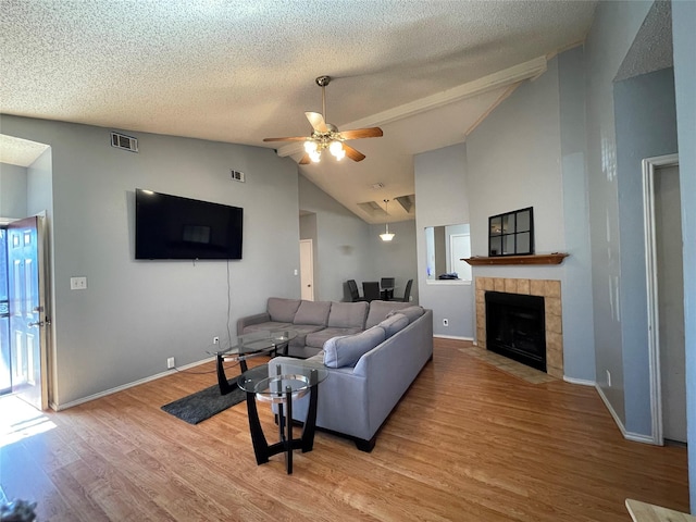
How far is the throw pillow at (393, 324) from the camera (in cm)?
288.5
